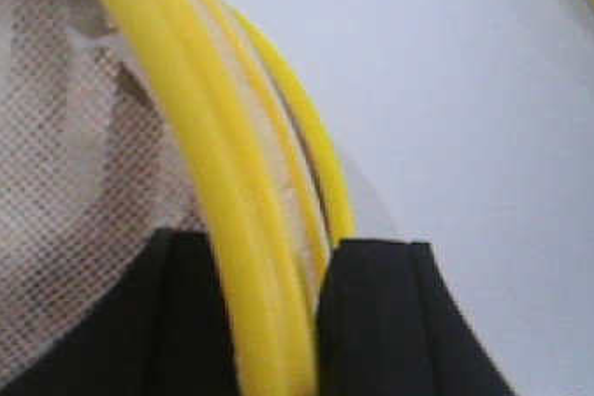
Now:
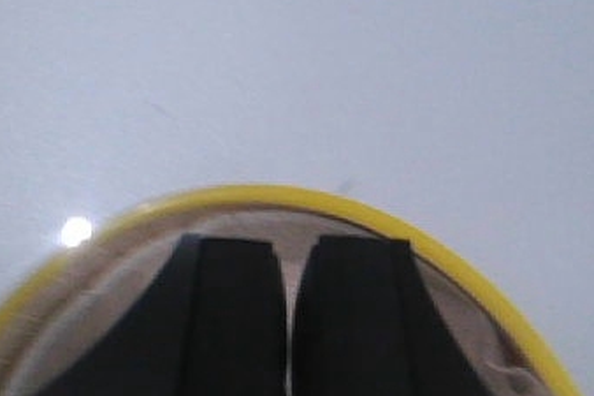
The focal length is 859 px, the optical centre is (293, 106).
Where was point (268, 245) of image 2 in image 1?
on the gripper
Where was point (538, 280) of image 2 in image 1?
[316, 38]
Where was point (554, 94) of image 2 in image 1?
out of view
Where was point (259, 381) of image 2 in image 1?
on the gripper
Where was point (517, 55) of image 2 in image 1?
out of view
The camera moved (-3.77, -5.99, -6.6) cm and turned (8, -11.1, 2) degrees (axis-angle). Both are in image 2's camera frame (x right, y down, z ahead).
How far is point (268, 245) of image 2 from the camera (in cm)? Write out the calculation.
Match in image 1: it moves with the camera, so can't triangulate
Depth by eye: about 11.5 cm
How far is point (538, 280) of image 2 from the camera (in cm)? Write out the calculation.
Match in image 1: (316, 38)
Lens distortion: small
Without the rotation = (316, 38) rotated by (-8, 11.1, -2) degrees = (485, 155)
Shift in y = 155 - 280 = -125 px
Pixels from centre = 155 - 106 = 49 px
Depth = (focal length * move down - pixels from centre * move ahead) / shift = (859 * (-5.99) - 49 * (-6.6)) / (-125) = (-5145.41 - (-323.4)) / (-125) = -4822.01 / (-125) = 38.6 cm
